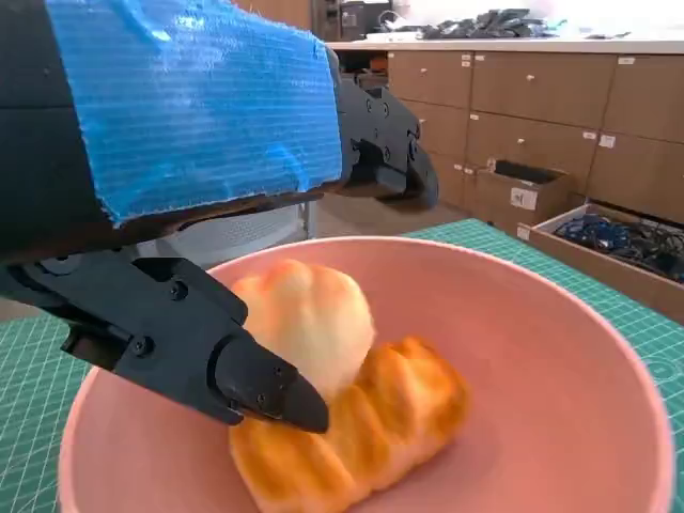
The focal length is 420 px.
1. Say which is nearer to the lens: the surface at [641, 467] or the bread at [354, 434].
The surface at [641, 467].
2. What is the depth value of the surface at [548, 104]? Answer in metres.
1.813 metres.
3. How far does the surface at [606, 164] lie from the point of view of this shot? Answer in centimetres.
168.7 centimetres.
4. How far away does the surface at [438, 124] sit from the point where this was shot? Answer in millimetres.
2327 millimetres.
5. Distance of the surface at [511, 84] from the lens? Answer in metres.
1.932 metres.
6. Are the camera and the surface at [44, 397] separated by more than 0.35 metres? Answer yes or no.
No.
